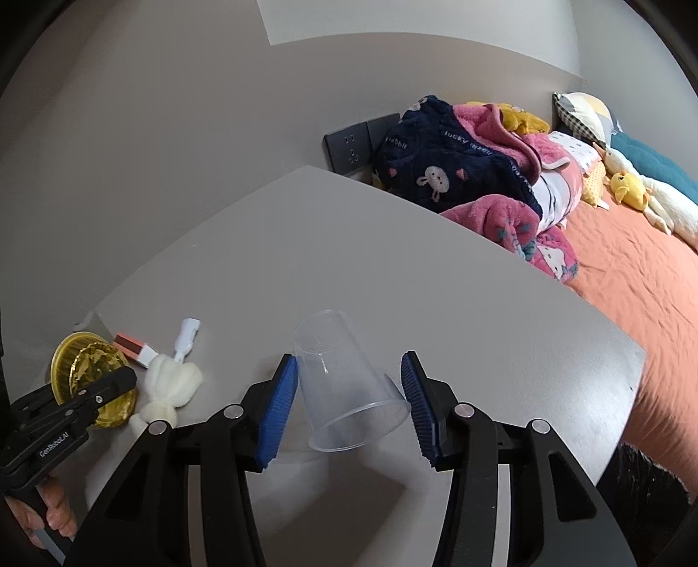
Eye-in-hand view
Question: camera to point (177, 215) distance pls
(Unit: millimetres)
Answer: 319 millimeters

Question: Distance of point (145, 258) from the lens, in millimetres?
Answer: 317 millimeters

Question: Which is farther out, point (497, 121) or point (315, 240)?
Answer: point (497, 121)

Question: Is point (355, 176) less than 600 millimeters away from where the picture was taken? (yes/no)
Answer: yes

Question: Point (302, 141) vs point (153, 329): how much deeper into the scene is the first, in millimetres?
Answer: 155 millimeters

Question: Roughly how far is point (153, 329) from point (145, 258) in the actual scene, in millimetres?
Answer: 172 millimeters

